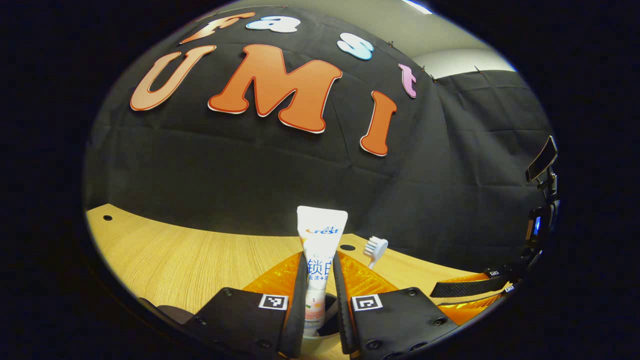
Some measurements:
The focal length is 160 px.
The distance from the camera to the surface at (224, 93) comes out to 0.332 metres.
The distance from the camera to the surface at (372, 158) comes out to 0.652 metres.
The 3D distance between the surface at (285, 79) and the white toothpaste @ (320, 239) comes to 0.522 metres.
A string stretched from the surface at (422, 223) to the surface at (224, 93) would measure 1.096 metres.
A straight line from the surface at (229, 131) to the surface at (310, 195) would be 0.362 metres long.
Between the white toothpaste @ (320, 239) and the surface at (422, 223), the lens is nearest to the white toothpaste @ (320, 239).
